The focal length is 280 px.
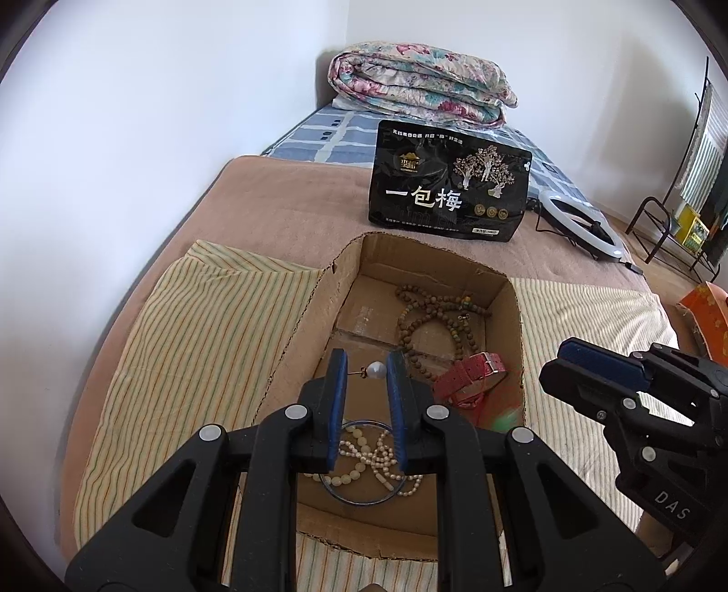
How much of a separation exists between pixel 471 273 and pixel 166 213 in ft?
1.39

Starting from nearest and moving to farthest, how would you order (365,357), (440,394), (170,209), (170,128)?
(440,394)
(365,357)
(170,128)
(170,209)

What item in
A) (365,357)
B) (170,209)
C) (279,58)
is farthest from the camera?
(279,58)

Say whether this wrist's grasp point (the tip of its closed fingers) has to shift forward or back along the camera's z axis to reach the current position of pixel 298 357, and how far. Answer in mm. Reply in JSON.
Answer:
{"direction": "forward", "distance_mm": 71}

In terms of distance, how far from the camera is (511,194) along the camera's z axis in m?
0.36

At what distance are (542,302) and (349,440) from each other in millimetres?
302

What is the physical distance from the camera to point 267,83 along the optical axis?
0.51 meters

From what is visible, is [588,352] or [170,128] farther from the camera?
[170,128]

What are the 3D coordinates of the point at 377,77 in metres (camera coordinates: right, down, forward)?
(0.045, -0.776, 0.825)

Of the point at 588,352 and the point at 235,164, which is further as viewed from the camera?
the point at 235,164

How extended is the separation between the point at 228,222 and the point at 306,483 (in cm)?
34.8

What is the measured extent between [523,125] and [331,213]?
1.53m

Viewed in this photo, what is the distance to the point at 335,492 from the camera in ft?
0.54

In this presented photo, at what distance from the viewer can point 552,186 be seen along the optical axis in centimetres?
70.1

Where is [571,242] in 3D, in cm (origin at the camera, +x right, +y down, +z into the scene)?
(41.6, -9.1, 45.1)

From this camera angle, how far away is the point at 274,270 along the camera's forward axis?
12.20 inches

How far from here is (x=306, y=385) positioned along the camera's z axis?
9.7 cm

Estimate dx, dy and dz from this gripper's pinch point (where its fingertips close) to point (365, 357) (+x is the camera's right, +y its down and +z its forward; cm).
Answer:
(0.0, 2.8, 12.0)

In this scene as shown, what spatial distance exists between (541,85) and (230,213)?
5.588 ft

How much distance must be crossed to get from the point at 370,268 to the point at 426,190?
0.15 metres

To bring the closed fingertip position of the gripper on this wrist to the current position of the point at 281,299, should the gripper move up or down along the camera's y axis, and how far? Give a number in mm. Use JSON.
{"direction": "up", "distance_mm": 23}

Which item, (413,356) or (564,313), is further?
(564,313)

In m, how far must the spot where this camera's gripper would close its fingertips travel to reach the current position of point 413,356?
0.13

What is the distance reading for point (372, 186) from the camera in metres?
0.36

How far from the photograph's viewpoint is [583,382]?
9.2cm

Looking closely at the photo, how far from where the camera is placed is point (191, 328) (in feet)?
0.81

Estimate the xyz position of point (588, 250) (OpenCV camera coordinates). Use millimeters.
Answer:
(441, -73, 424)
